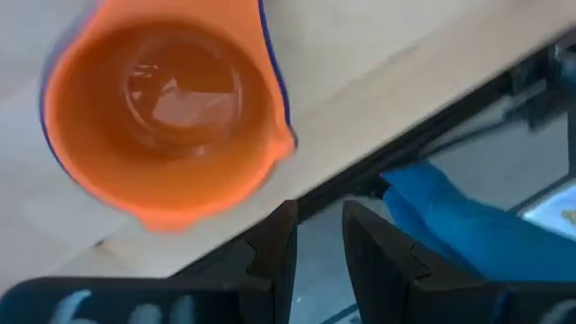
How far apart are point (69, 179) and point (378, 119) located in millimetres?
183

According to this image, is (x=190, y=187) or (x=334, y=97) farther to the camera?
(x=334, y=97)

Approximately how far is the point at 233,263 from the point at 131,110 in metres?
0.122

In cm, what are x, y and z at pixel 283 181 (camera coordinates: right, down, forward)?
(-0.3, 1.3, 20.8)

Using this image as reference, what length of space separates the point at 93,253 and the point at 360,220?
187 mm

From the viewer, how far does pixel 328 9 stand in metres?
0.163

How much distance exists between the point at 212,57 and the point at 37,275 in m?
0.175

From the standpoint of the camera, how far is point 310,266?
1.515 metres

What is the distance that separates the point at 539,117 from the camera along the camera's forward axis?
186mm

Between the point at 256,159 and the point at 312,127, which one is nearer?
the point at 256,159

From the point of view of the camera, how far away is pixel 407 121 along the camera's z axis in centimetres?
20.9

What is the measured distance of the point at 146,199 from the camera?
0.130 metres

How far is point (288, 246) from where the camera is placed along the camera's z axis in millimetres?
72

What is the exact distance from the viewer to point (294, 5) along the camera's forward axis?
0.519 ft

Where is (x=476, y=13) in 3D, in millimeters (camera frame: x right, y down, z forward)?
(111, -87, 183)

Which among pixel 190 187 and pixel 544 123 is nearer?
pixel 190 187

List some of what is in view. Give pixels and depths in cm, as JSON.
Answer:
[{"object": "orange cup", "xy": [160, 98], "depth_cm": 15.9}]

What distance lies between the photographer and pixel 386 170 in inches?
8.82
